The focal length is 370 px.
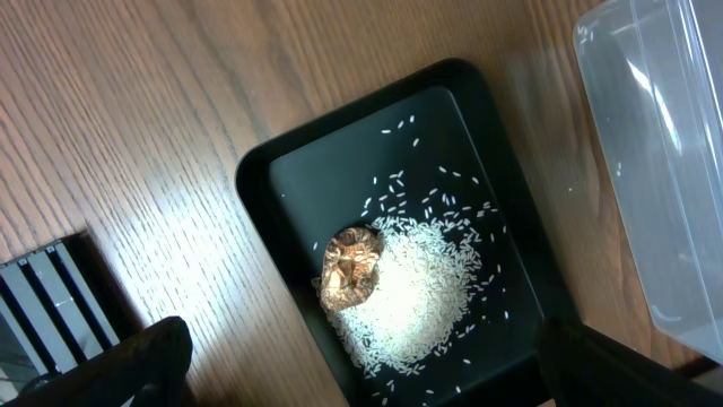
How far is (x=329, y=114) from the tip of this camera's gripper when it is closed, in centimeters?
18.3

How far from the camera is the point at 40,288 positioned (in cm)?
26.0

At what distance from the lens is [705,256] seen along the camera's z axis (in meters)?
0.250

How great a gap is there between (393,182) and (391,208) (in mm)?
21

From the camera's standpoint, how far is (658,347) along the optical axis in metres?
0.340

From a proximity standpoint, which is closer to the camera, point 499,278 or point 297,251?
point 297,251

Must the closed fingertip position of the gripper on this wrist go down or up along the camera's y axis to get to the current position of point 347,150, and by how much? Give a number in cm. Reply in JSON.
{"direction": "up", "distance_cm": 7.5}

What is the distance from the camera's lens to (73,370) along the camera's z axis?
2.55 inches

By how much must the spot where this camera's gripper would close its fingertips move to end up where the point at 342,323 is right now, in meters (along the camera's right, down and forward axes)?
(-0.016, 0.064, 0.205)

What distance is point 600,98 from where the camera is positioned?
0.971ft

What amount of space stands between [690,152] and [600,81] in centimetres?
8.9

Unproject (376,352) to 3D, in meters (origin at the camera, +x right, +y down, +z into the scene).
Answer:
(0.011, 0.124, 0.306)

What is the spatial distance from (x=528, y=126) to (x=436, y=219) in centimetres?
11.0

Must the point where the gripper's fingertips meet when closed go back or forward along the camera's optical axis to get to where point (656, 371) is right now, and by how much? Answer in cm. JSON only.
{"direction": "back", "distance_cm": 3.2}

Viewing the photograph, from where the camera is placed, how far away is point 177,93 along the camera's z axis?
0.271 metres

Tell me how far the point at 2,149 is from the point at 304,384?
0.944ft

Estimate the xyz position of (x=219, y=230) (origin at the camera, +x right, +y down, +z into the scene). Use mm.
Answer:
(-112, 20, 285)

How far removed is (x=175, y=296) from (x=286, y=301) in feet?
0.282

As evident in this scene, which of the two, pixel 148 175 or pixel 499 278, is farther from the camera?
pixel 499 278

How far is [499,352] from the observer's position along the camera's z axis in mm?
320

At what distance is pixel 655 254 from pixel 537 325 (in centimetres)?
11.2

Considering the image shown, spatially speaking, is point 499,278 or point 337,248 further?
point 499,278

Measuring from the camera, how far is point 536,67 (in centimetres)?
30.0

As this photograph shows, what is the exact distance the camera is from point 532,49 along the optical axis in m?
0.298

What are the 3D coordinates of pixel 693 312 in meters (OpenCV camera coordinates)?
(0.258, 0.085, 0.285)
